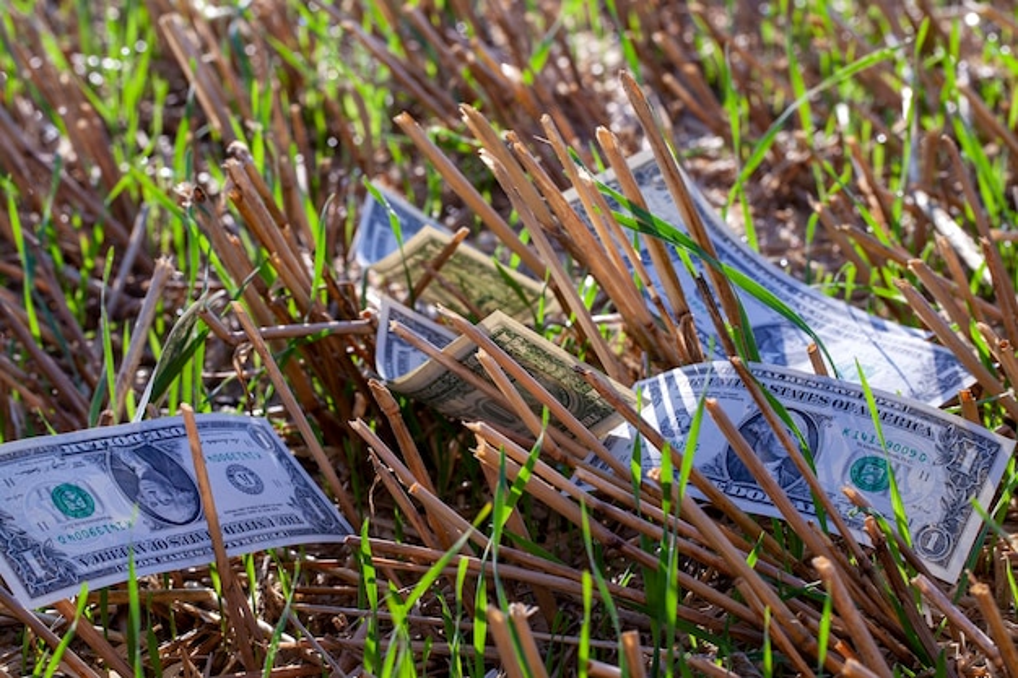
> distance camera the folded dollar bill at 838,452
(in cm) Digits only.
81.4
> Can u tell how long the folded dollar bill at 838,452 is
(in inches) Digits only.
5.7
